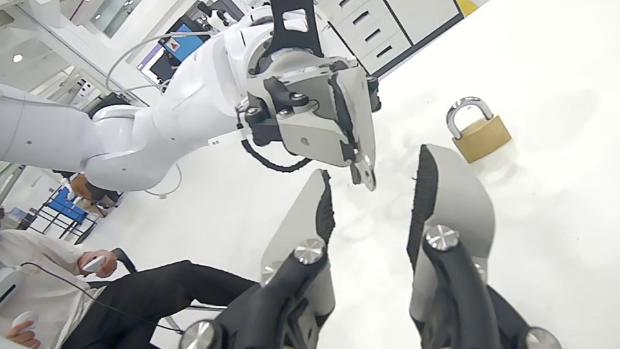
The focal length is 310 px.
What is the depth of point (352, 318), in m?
0.270
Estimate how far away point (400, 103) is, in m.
0.448
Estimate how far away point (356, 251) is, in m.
0.320
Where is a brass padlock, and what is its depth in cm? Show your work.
Location: (485, 134)
Endpoints: (452, 139), (493, 115)
Size in the image = √((493 - 452)² + (139 - 115)²) = 48 px
Real size ≈ 4.0 cm
Depth = focal length · real size / size in the image = 310 · 4.0 / 48 = 25.8 cm
